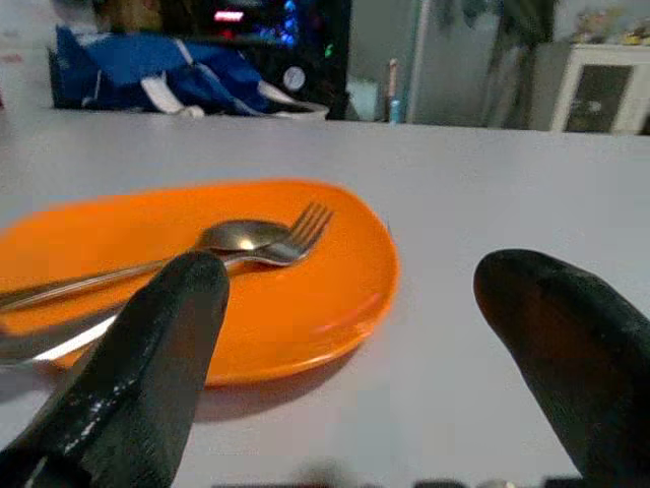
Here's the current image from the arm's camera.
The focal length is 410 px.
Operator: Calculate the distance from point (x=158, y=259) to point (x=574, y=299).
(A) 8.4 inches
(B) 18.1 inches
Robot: A
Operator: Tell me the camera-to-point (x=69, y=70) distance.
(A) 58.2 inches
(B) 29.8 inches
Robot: B
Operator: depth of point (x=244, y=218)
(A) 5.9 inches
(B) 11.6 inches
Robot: B
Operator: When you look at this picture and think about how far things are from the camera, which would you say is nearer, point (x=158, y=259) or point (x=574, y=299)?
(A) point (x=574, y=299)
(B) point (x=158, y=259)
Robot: A
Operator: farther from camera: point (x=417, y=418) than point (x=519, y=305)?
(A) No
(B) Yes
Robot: B
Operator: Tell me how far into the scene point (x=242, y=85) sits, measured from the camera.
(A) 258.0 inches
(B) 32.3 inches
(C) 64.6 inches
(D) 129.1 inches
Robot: B
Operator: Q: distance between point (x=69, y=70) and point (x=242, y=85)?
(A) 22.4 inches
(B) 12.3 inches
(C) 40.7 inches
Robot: B
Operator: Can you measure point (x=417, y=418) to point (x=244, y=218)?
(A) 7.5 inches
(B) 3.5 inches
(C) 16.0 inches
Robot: A
